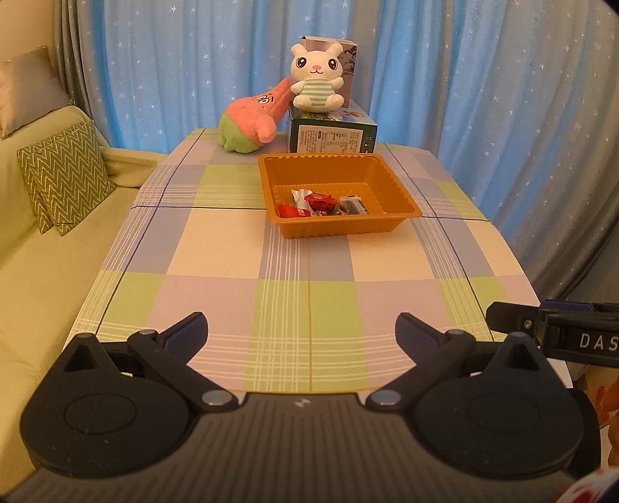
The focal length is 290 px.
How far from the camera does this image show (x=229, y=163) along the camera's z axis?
0.681 metres

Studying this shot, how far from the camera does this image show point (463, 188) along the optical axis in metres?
0.993

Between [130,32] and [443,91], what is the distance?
1.267 m

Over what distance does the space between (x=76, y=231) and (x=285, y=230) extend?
3.282 feet

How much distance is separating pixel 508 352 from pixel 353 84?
2.972ft

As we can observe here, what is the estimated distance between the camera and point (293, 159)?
22.92 inches

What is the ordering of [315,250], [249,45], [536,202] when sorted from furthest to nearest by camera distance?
[536,202] → [249,45] → [315,250]

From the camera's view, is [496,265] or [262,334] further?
[496,265]

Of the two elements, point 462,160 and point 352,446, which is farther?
point 462,160

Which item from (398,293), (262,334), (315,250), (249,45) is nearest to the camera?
(262,334)

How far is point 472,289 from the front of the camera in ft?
1.458

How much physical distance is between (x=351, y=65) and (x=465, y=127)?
514mm

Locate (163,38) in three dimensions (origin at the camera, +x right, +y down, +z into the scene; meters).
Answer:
(-0.561, -0.833, 0.837)

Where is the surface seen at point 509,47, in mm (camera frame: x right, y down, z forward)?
(678, -648, 583)

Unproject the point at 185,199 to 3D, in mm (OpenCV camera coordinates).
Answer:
(-242, -95, 559)

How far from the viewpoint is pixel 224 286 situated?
0.412 m

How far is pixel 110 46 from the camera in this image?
0.848 metres

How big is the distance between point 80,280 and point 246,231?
2.322 ft

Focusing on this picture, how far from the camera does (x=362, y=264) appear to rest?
0.470 m

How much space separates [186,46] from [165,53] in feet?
0.372

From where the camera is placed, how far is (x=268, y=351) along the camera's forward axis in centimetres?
34.4

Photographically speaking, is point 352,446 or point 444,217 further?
point 444,217

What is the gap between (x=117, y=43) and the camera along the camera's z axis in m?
0.847
